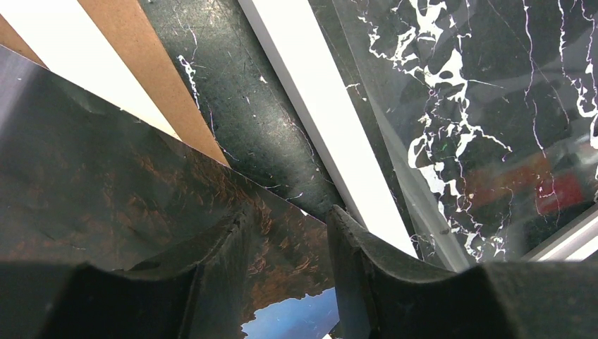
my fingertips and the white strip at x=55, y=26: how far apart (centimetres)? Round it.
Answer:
12cm
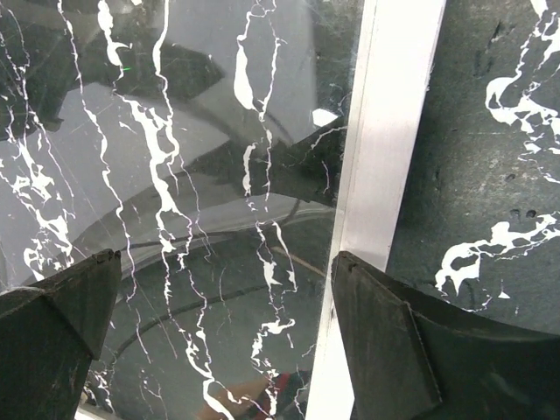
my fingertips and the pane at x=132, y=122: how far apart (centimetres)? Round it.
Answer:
10cm
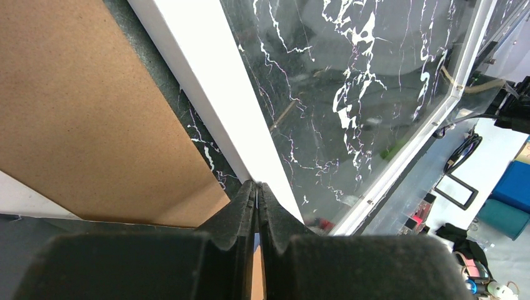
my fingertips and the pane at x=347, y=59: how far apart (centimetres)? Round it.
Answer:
12cm
